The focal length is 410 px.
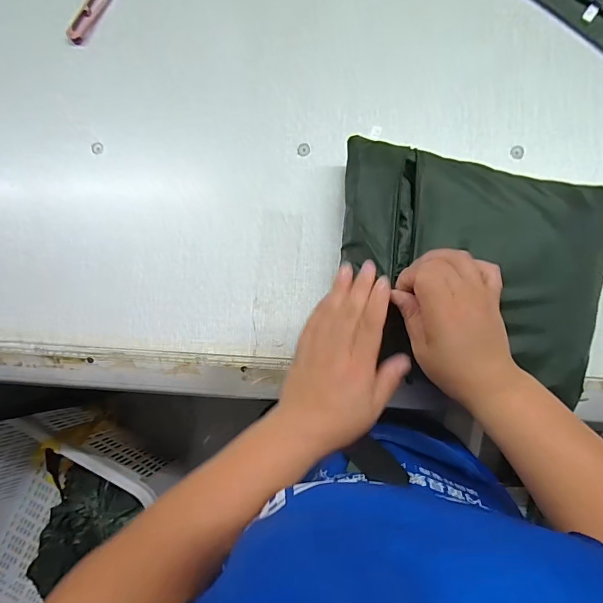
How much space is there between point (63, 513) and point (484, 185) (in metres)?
1.437

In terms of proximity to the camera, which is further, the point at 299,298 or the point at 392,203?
the point at 299,298

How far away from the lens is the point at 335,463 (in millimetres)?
365

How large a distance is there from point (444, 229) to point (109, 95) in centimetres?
43.1

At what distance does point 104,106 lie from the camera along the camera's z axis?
52.0 cm

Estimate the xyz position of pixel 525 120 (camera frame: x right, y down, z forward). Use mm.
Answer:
(249, -199, 486)

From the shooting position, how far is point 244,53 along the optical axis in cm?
51.8

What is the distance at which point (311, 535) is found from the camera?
22.0cm

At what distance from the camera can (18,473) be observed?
1.226 m

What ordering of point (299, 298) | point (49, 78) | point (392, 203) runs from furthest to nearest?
point (49, 78), point (299, 298), point (392, 203)

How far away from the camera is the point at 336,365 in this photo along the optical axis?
0.330 meters

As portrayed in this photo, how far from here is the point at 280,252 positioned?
0.484 m

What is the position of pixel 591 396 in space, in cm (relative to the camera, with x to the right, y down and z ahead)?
(31.8, 10.6, 45.4)

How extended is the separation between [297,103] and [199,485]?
0.429m

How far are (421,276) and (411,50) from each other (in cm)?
31.6

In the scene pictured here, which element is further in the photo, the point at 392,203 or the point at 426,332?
the point at 392,203

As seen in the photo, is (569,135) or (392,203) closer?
(392,203)

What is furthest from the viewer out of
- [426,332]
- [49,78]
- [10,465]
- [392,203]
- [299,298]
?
[10,465]

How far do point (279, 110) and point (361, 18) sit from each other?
0.447 ft

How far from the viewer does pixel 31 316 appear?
0.495 m

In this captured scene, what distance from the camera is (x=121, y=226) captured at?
0.500 m

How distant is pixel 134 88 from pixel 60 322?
302 millimetres

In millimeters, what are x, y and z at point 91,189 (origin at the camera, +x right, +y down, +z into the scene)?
(-256, -134, 506)
